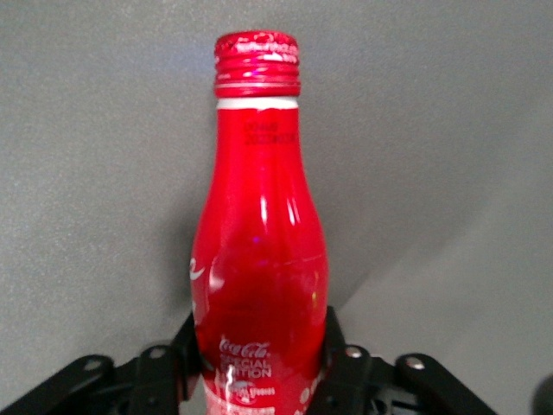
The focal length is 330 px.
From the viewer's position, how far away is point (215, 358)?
113 mm

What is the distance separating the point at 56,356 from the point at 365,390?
0.439ft

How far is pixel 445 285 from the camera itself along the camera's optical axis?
0.580ft

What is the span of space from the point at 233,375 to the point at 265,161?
72 mm

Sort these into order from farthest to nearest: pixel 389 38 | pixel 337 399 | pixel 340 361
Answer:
pixel 389 38 > pixel 340 361 > pixel 337 399

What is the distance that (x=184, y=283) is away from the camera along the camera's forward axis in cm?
14.7

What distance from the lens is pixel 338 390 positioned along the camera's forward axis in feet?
0.271

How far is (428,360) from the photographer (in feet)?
0.325

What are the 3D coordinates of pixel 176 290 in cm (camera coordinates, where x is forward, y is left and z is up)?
(14.7, 4.6, -3.6)

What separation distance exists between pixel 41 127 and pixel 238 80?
7.9 centimetres

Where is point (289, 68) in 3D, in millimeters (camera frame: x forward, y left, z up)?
(103, -3, 43)

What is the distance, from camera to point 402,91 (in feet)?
0.474

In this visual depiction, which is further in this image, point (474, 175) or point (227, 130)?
point (474, 175)

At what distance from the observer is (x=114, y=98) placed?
0.404 ft

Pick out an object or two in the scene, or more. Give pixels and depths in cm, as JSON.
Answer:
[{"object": "bottle", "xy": [259, 251], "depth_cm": 10.3}]

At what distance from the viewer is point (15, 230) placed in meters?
0.128

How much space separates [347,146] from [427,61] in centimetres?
5.0

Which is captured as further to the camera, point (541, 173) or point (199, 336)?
point (541, 173)
